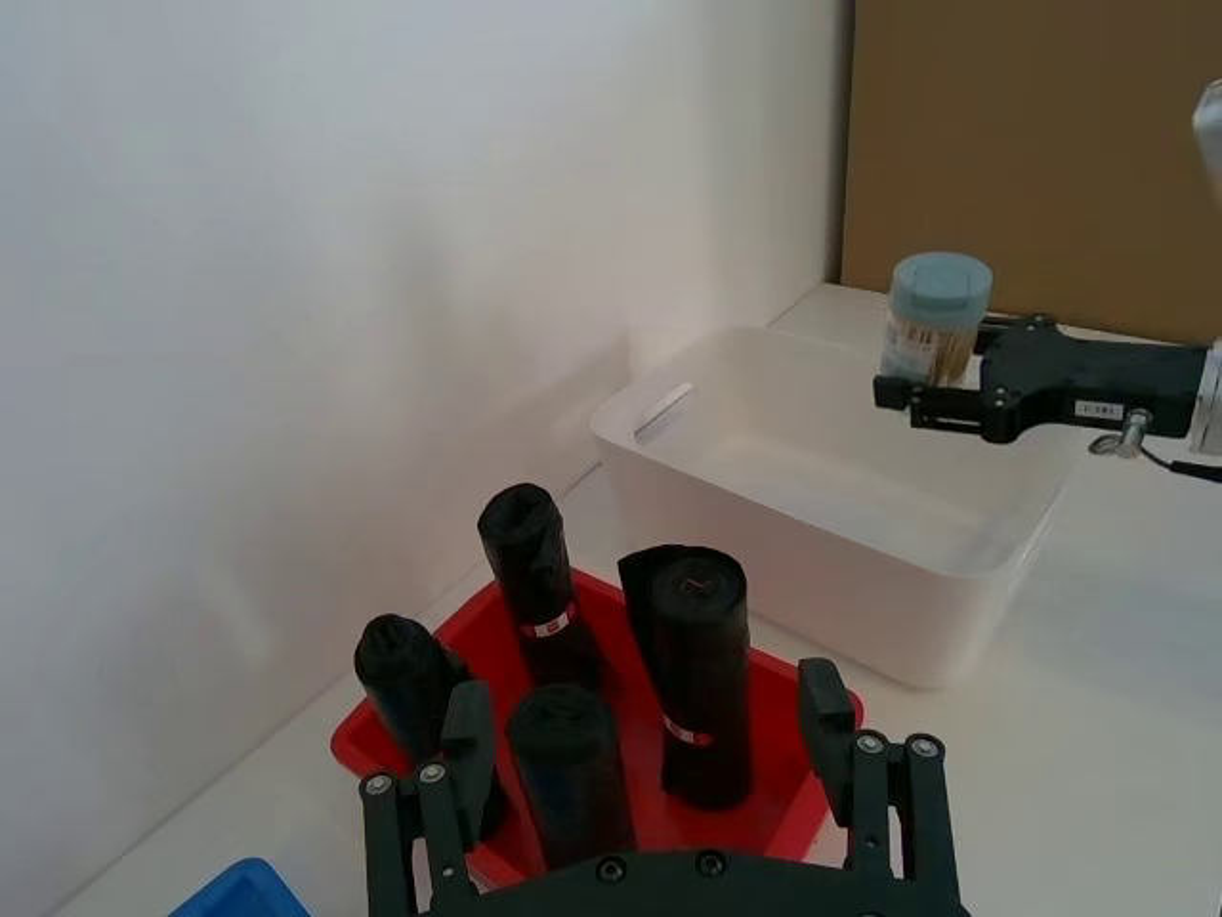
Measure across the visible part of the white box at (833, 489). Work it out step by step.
True size ≈ 30.4 cm
Edges: (617, 394), (1021, 572)
Apparent size = √((1021 − 617)² + (572 − 394)²) = 441 px
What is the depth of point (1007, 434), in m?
0.39
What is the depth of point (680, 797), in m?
0.43
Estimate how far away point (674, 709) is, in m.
0.37
